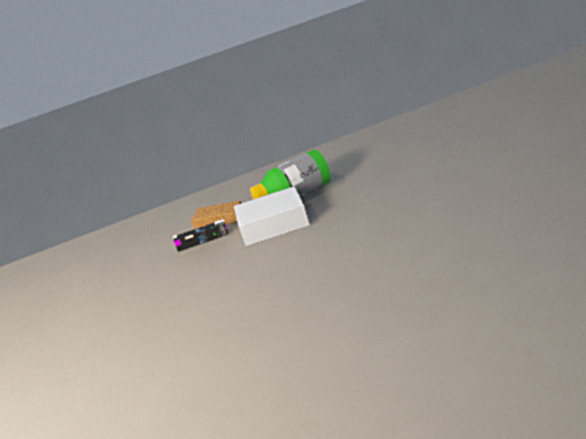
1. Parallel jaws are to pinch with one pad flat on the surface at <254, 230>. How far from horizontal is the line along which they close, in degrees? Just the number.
0
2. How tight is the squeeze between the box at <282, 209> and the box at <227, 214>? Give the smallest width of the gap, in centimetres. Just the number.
1.3
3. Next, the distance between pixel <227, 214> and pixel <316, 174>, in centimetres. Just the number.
13.3
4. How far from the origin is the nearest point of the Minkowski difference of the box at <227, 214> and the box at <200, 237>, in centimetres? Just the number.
1.8
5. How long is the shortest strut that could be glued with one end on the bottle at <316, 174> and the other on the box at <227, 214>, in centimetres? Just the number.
2.3
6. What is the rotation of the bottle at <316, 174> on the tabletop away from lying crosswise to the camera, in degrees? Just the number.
28
